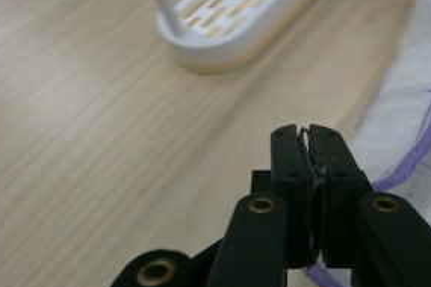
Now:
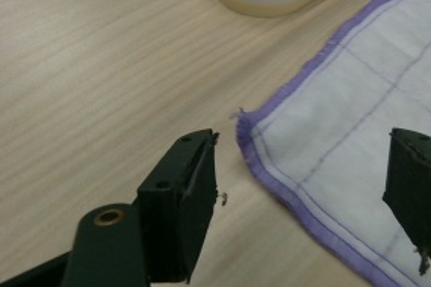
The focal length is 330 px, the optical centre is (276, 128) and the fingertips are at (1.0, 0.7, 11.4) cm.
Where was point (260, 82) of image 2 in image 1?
[230, 145]
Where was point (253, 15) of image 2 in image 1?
[213, 74]
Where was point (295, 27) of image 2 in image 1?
[256, 77]
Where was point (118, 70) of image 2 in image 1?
[97, 160]
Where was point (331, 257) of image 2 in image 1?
out of view
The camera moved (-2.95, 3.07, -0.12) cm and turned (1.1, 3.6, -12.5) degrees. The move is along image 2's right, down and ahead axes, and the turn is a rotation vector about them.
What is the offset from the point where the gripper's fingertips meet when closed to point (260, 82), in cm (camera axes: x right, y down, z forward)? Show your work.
In image 1: (230, 145)
Lens distortion: small
Corrected for the turn = (230, 145) rotated by (-1.1, -3.6, 12.5) degrees = (205, 139)
Shift in y = 139 - 82 = 57 px
Pixels from centre = 139 - 128 = 11 px
Depth = (focal length * move down - pixels from centre * move ahead) / shift = (330 * 3.07 - 11 * (-0.12)) / 57 = (1013.1 - (-1.32)) / 57 = 1014.42 / 57 = 17.8 cm
Right of the camera = (x - centre x) * depth / focal length = (260 - 276) * 17.8 / 330 = -0.9 cm
Down from the camera = (y - centre y) * depth / focal length = (82 - 128) * 17.8 / 330 = -2.5 cm
From the fingertips = (right, down, depth) - fingertips = (-0.9, -2.5, 17.8) - (1.0, 0.7, 11.4) = (-1.9, -3.2, 6.4) cm
Between the fingers? no
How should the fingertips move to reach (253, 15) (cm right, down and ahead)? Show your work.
In image 1: (213, 74)
Lens distortion: small
Corrected for the turn = (213, 74) rotated by (-1.1, -3.6, 12.5) degrees = (204, 65)
Shift in y = 65 - 15 = 50 px
Pixels from centre = 65 - 128 = -63 px
Depth = (focal length * move down - pixels from centre * move ahead) / shift = (330 * 3.07 - (-63) * (-0.12)) / 50 = (1013.1 - 7.56) / 50 = 1005.54 / 50 = 20.1 cm
Right of the camera = (x - centre x) * depth / focal length = (253 - 276) * 20.1 / 330 = -1.4 cm
Down from the camera = (y - centre y) * depth / focal length = (15 - 128) * 20.1 / 330 = -6.9 cm
From the fingertips = (right, down, depth) - fingertips = (-1.4, -6.9, 20.1) - (1.0, 0.7, 11.4) = (-2.4, -7.6, 8.7) cm
Between the fingers? no
